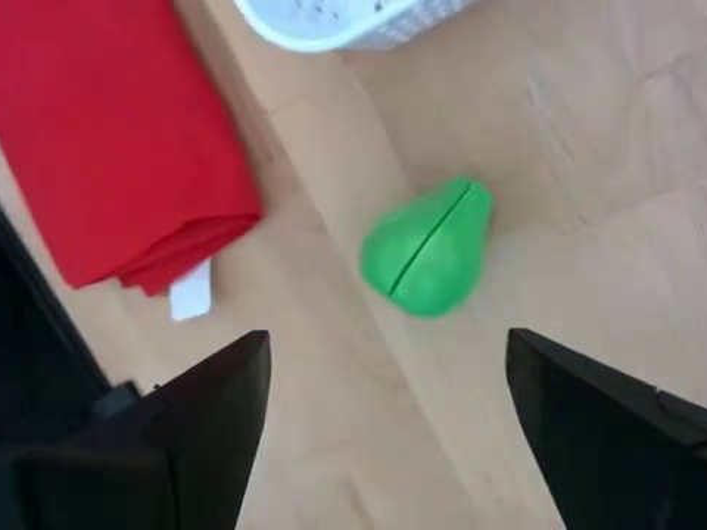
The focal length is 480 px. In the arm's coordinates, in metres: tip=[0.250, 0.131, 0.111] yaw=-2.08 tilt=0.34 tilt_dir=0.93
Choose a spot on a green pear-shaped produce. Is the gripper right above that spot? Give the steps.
Green pear-shaped produce: at (424, 242)
Going straight down, the gripper lands at: (438, 252)
Offset right in the picture ≈ -0.006 m
Offset up in the picture ≈ 0.004 m
Picture right, in the arm's axes = (cos(yaw), sin(yaw)) = (cos(-2.08), sin(-2.08)) = (-0.487, -0.873)
Picture up, in the arm's axes = (-sin(yaw), cos(yaw)) = (0.873, -0.487)
Move = offset right · picture right + offset up · picture up = -0.006 · (-0.487, -0.873) + 0.004 · (0.873, -0.487) = (0.006, 0.003) m
Target = tip + move = (0.250, 0.131) + (0.006, 0.003) = (0.256, 0.134) m
Distance to move = √(0.006² + 0.003²) = 0.007 m
Lined up (within 0.02 m)? 0.007 < 0.02, so yes
